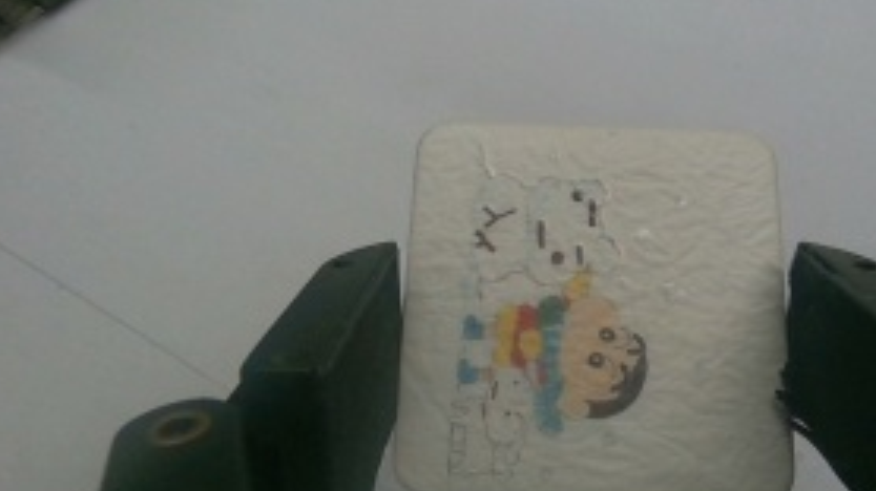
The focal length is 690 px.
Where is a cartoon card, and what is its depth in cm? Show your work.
Position in the image: (593, 350)
Opposite edges: (409, 308), (784, 320)
Apparent size = √((784 − 409)² + (320 − 308)²) = 375 px
Actual size ≈ 5.2 cm
Depth = focal length × actual size ÷ apparent size = 690 × 5.2 ÷ 375 = 9.6 cm
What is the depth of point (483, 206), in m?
0.098
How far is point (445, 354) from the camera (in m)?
0.091
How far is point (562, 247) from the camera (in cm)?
9.7
